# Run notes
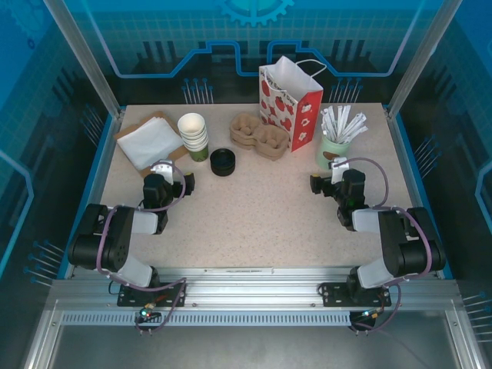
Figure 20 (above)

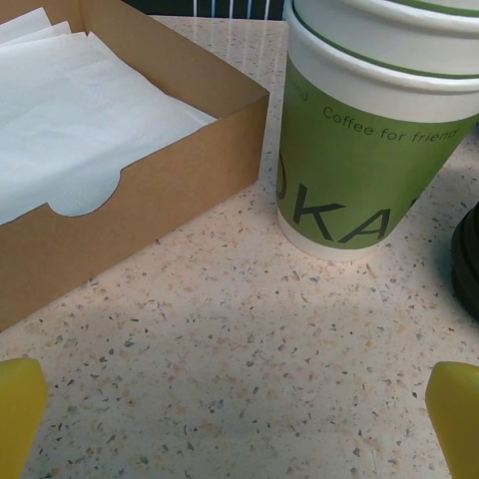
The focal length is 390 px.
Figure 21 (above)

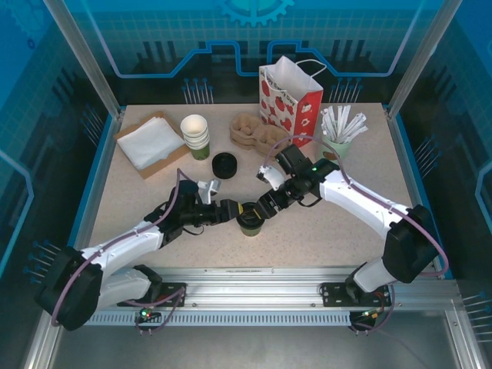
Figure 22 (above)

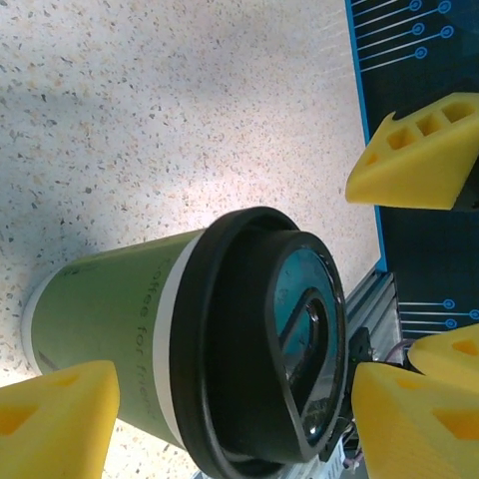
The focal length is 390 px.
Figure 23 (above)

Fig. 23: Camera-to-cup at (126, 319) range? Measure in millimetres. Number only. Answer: 114
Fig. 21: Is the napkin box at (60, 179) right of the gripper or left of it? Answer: left
